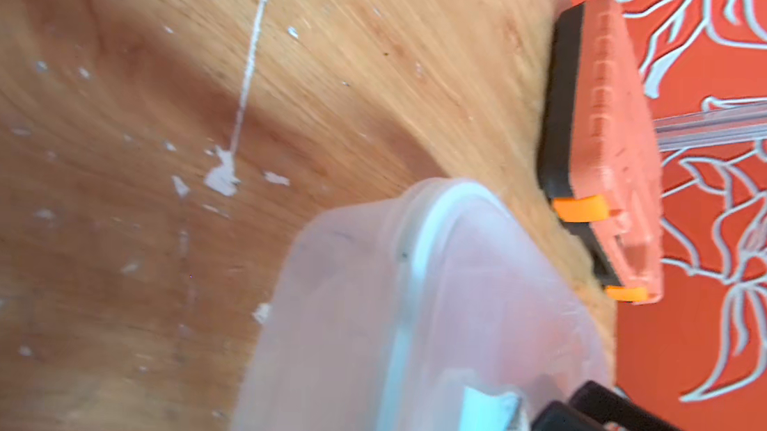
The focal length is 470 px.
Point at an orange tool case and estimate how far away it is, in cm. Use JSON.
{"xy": [600, 163], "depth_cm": 35.0}
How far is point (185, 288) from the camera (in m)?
0.133
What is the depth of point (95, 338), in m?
0.114
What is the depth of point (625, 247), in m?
0.488
